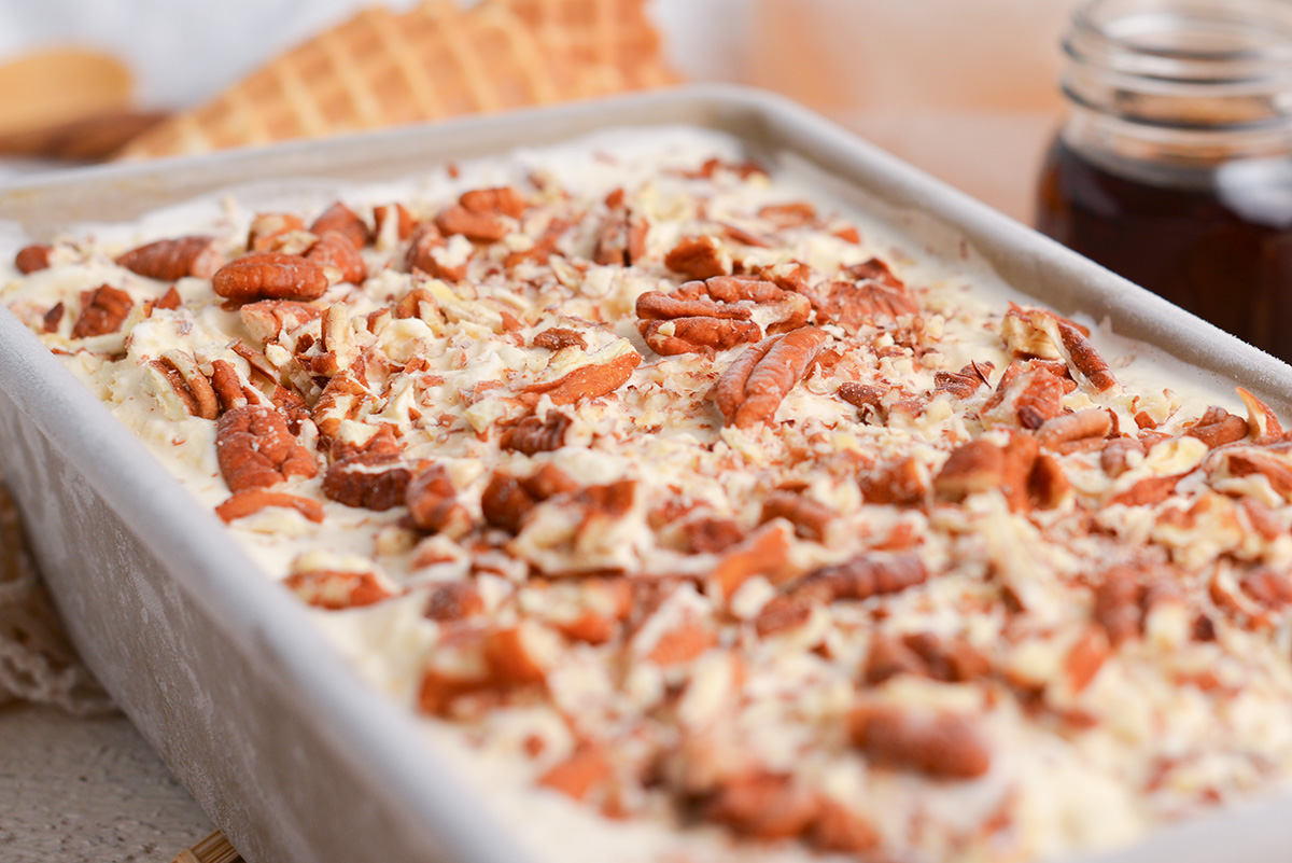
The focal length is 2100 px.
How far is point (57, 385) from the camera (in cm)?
38.6
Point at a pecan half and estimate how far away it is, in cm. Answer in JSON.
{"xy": [861, 578], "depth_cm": 34.6}
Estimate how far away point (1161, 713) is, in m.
0.326
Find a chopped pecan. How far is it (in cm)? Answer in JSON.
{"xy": [920, 741], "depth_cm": 30.8}
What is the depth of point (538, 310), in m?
0.453
